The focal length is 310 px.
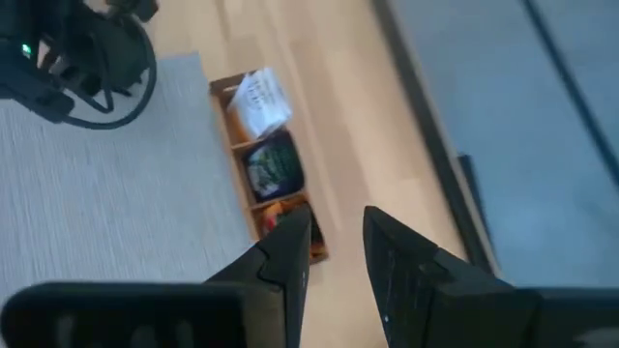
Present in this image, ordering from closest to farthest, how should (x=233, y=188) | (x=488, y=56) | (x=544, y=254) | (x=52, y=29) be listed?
1. (x=52, y=29)
2. (x=233, y=188)
3. (x=544, y=254)
4. (x=488, y=56)

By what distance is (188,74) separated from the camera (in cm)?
44.3

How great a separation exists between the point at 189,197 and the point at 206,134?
88 mm

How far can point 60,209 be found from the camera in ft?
1.30

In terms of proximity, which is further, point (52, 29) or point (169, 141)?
point (169, 141)

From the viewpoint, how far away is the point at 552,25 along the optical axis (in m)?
1.72

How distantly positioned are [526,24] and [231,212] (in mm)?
2045

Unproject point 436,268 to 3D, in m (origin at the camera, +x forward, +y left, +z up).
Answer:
(0.065, -0.027, -0.020)

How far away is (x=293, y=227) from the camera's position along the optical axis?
0.09 meters

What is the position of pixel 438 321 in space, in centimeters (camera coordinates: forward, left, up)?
(6.1, -2.6, -2.9)

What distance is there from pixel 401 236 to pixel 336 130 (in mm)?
363

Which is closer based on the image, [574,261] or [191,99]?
[191,99]

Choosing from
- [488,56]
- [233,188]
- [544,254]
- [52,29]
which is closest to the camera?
[52,29]

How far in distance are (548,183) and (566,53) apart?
753mm

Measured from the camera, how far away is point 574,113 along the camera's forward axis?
1613 millimetres

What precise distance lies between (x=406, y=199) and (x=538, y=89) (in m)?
1.69

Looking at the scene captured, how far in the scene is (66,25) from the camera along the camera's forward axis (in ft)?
0.91

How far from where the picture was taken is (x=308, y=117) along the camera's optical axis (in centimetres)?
43.9

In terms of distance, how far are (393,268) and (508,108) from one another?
1.85 m

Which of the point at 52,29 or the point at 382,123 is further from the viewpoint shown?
the point at 382,123

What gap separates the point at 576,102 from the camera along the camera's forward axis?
1627mm

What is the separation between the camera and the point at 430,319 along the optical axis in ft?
0.21

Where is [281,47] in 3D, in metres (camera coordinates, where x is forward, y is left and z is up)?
(0.459, 0.038, 0.187)
